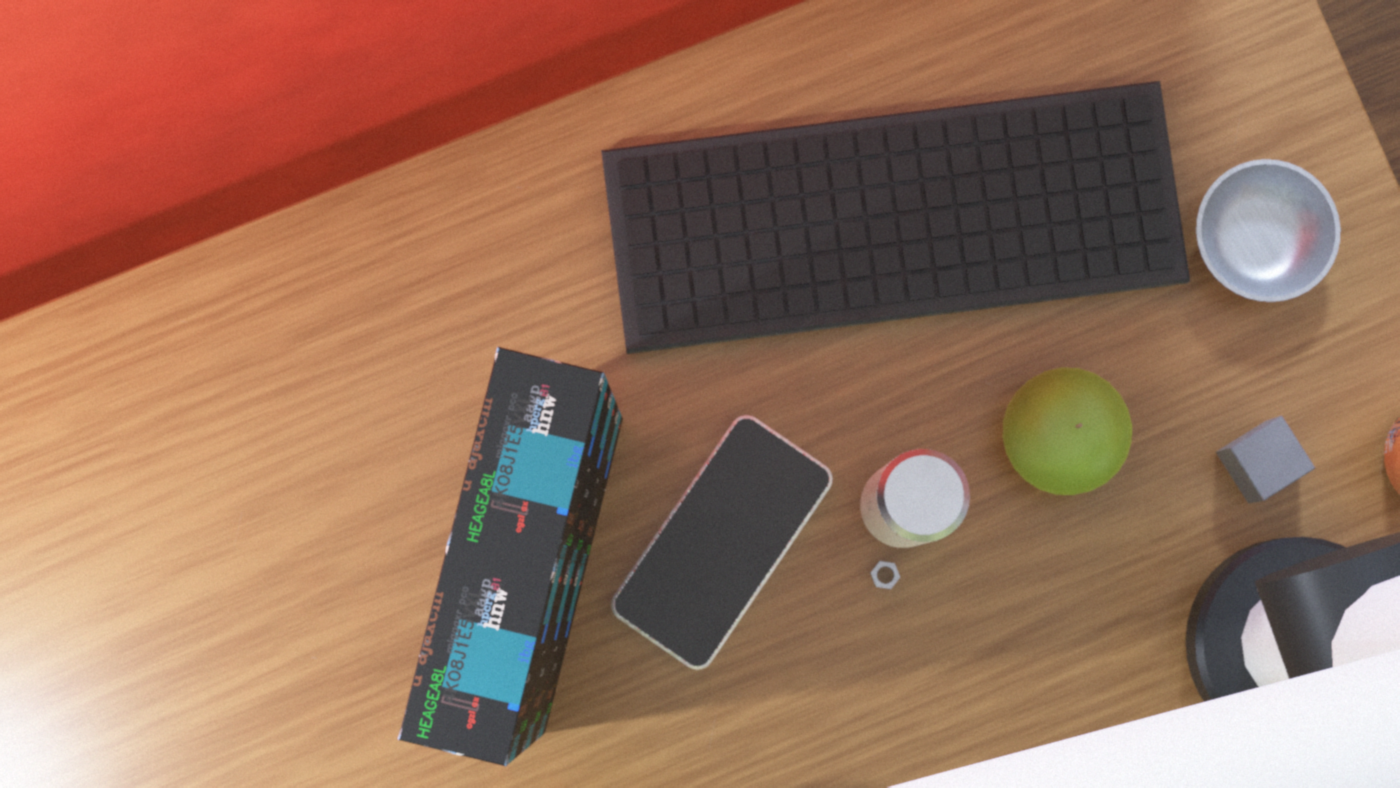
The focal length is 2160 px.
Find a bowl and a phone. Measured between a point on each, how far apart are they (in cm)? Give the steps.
Bowl: at (1268, 230), depth ≈ 137.2 cm
Phone: at (721, 542), depth ≈ 134.8 cm
Gap in the image plane ≈ 39.9 cm
Depth gap = 137.2 − 134.8 = 2.4 cm
Straight-line distance = √(gap in the image plane² + depth gap²) = √(39.9² + 2.4²) = 40.0 cm
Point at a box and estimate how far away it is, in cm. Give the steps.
Pixel: (514, 560)
Opposite edges: (466, 756), (564, 363)
Span in the image = √((564 − 466)² + (756 − 363)²) = 405 px
Actual span ≈ 20.2 cm
Distance from the camera = focal length × actual span ÷ span in the image = 2160 × 20.2 ÷ 405 = 107.7 cm
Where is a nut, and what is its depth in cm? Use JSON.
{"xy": [892, 581], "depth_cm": 134.6}
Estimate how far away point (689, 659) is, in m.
1.341
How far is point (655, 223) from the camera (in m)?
1.362
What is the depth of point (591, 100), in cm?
138.4
